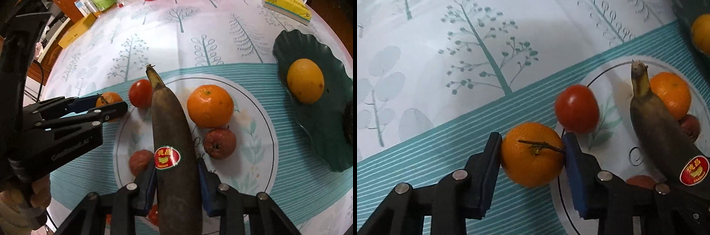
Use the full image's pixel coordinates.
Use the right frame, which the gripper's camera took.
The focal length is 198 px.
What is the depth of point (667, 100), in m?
0.13
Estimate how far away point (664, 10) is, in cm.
21.0
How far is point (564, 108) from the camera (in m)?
0.13
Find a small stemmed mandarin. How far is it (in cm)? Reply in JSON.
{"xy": [531, 155], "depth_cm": 10.0}
